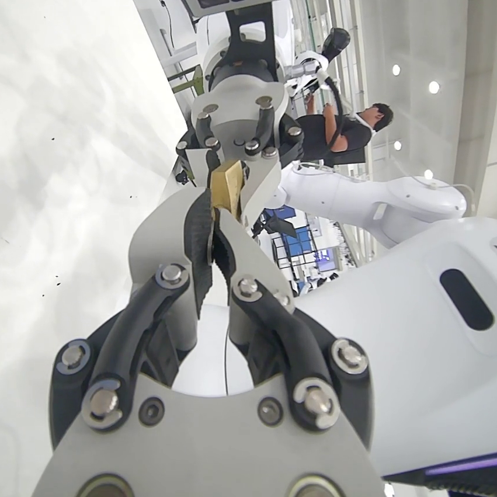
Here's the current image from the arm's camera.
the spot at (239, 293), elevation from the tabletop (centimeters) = 18.6
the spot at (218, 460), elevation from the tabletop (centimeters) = 18.4
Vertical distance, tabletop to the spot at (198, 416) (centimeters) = 17.9
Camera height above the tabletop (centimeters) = 20.8
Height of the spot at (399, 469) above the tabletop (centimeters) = 24.9
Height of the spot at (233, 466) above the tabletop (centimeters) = 18.7
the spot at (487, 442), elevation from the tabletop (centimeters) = 31.8
